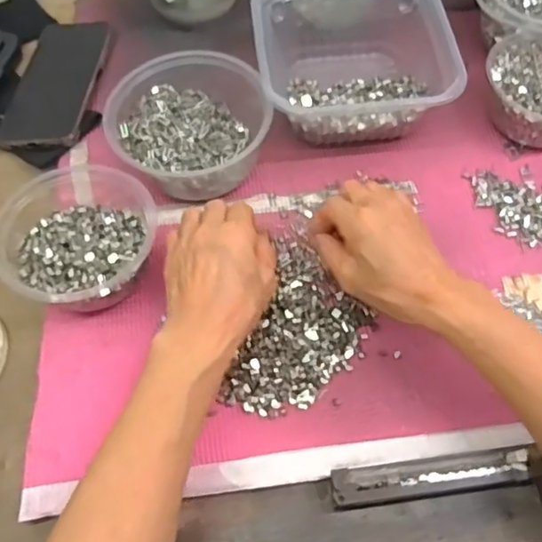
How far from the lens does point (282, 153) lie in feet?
1.768

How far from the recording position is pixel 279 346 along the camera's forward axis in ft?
1.459

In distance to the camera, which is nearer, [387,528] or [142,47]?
[387,528]

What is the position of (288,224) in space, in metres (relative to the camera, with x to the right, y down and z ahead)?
(0.016, -0.041, 0.507)

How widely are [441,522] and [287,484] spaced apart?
109mm

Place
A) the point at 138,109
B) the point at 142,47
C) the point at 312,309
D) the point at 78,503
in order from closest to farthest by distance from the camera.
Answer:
the point at 78,503
the point at 312,309
the point at 138,109
the point at 142,47

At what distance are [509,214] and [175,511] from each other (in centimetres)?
35.3

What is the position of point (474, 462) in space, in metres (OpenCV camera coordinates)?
(0.138, 0.130, 0.395)

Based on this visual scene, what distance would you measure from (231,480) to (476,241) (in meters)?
0.276

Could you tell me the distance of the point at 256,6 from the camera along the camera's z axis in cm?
53.1

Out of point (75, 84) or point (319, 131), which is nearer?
point (319, 131)

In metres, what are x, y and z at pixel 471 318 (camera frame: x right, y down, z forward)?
(0.127, 0.030, 0.364)

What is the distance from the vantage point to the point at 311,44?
0.591 metres

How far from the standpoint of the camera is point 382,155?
54.1cm

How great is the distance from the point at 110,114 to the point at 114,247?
0.379 ft

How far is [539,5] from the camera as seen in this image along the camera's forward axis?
564 mm

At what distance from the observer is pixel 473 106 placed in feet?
1.783

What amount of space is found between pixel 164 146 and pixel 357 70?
22.8 centimetres

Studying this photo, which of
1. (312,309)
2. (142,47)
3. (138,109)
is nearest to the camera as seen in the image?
(312,309)

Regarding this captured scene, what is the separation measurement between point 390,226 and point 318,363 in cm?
12.2

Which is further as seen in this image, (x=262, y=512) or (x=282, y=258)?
(x=282, y=258)

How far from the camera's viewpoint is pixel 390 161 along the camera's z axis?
53.7 centimetres

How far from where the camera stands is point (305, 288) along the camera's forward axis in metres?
0.475
